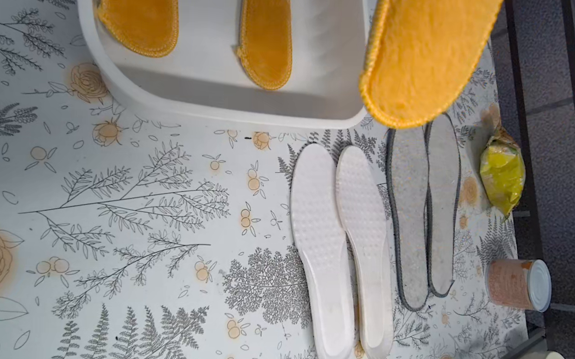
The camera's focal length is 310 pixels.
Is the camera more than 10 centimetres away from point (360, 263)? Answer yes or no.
yes
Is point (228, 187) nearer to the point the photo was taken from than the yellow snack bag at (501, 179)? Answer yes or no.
yes
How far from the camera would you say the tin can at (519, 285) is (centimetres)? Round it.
48 centimetres
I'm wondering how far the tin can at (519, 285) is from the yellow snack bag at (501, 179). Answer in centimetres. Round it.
15 centimetres
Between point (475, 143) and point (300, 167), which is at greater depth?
point (475, 143)
